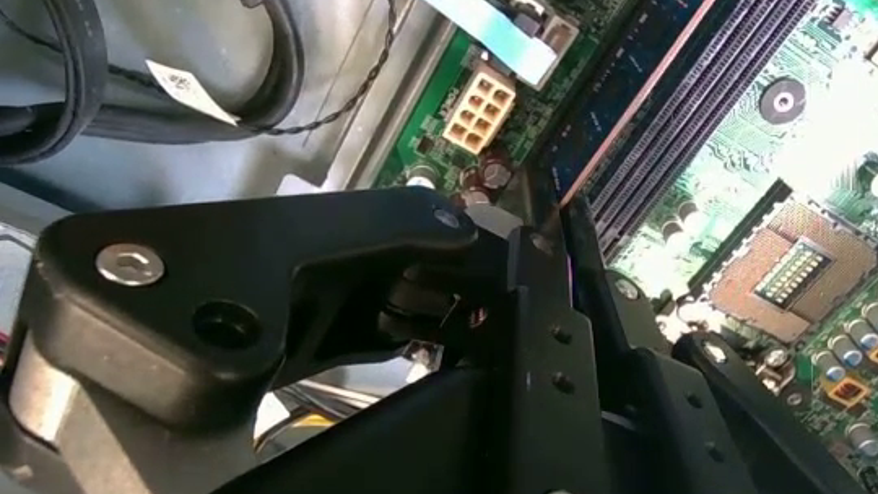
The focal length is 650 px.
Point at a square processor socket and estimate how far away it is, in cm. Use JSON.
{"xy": [800, 262], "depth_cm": 18.7}
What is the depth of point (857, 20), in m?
0.154
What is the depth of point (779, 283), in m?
0.190
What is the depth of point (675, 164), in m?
0.164
